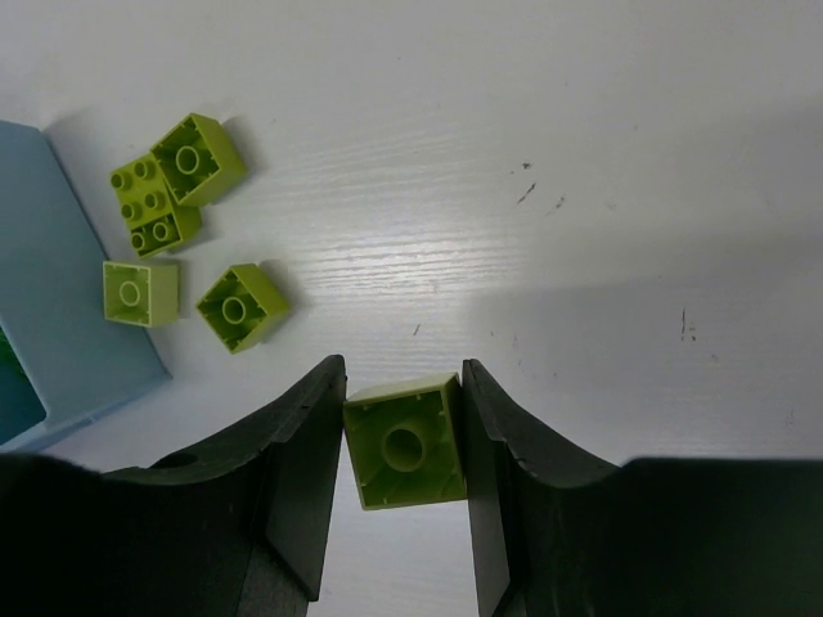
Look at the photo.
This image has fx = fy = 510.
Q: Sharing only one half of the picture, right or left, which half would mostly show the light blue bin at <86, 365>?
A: Left.
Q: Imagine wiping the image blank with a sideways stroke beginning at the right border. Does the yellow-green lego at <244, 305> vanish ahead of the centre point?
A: No.
